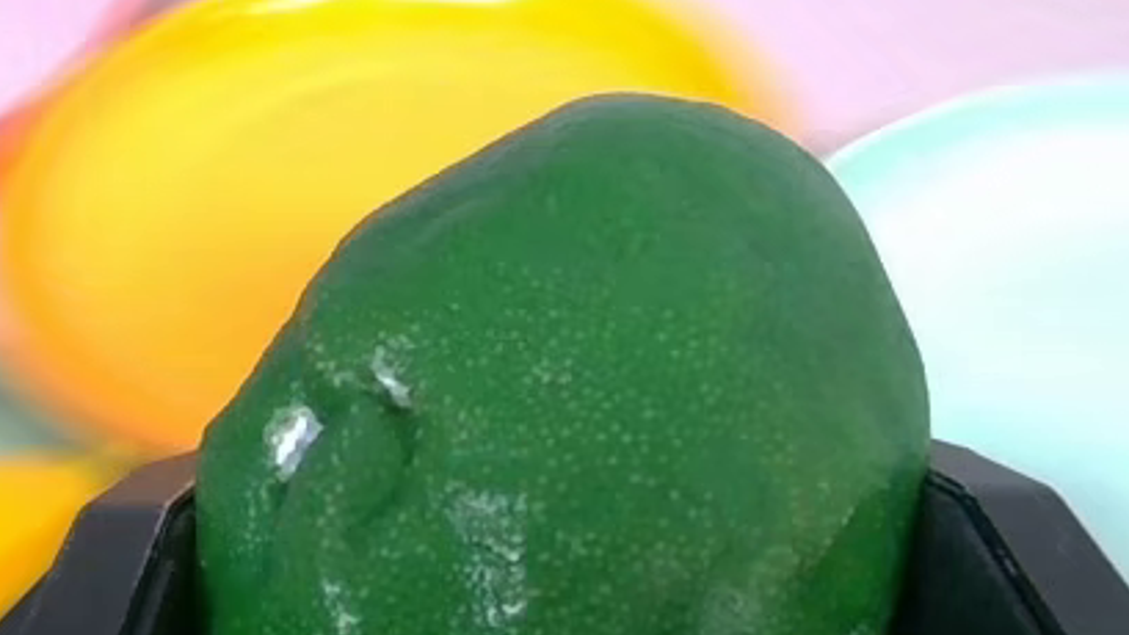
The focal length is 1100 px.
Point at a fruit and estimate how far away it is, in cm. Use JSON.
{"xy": [564, 470], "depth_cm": 6.8}
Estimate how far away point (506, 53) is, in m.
0.295
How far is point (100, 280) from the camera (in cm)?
25.4
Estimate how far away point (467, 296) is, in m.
0.073
